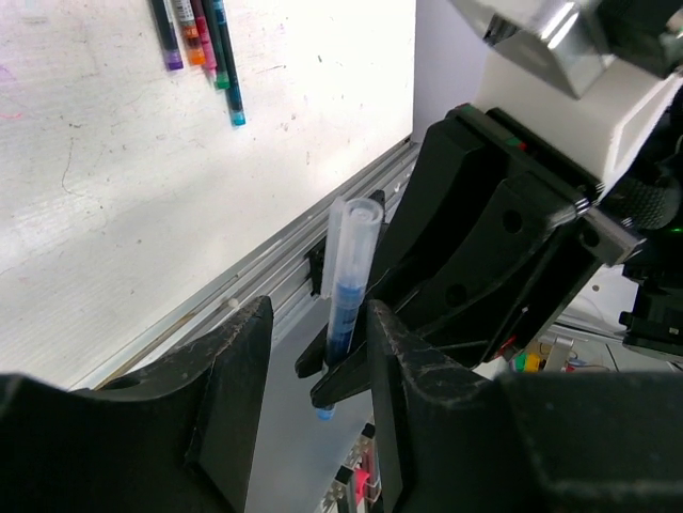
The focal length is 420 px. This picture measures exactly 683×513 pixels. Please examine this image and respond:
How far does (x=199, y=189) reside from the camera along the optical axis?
0.34m

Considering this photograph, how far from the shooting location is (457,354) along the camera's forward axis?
0.18 m

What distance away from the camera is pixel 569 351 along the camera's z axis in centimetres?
79.8

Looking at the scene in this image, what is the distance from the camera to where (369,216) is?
0.403 feet

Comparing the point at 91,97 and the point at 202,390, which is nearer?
the point at 202,390

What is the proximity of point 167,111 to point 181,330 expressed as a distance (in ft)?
0.59

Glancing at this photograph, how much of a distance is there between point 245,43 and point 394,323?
314 mm

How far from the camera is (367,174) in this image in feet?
2.00

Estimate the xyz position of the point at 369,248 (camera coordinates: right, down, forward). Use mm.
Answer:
(11, -4, 128)

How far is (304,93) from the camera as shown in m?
0.43

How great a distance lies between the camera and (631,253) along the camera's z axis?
0.408ft

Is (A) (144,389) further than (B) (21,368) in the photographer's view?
No

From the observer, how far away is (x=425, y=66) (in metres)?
0.68

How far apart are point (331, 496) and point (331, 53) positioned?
2.398 feet

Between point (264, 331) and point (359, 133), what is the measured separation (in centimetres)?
46.5

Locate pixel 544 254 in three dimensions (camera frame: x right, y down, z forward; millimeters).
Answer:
(67, -2, 132)

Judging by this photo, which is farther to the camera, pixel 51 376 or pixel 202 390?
pixel 51 376
